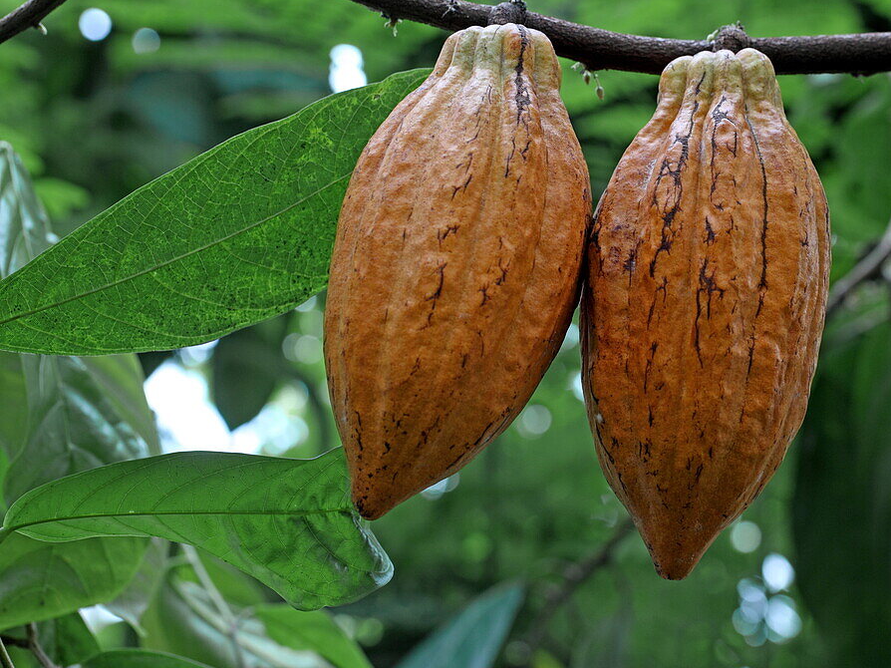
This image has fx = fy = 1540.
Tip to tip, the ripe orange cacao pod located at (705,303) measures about 16 centimeters.
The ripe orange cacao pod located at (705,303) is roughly 7 centimeters across.
